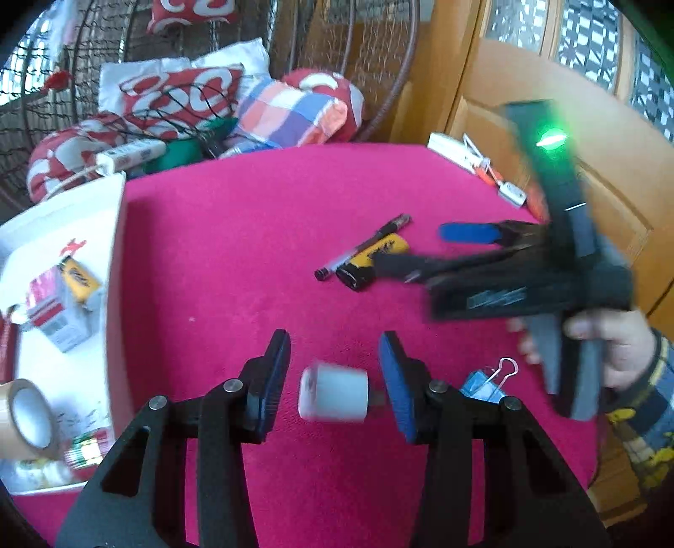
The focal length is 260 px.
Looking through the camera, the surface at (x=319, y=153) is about 38.6 centimetres away.
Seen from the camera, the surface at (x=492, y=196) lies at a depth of 41.6 centimetres.
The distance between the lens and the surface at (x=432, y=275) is 12.6 centimetres.
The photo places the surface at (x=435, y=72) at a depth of 47.8 centimetres.
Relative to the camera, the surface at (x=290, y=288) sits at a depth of 19.1 centimetres.
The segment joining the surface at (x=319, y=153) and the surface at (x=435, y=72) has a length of 44.4 centimetres.
